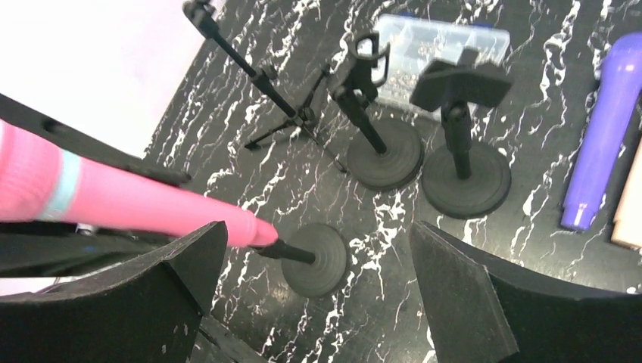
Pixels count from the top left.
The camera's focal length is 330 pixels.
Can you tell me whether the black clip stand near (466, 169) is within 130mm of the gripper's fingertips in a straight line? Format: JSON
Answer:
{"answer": false}
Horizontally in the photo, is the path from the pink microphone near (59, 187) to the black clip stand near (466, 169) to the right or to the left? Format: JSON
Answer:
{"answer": "right"}
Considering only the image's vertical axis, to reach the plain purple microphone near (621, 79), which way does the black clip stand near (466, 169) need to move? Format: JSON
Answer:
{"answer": "up"}
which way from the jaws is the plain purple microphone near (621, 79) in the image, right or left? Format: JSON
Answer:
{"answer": "right"}
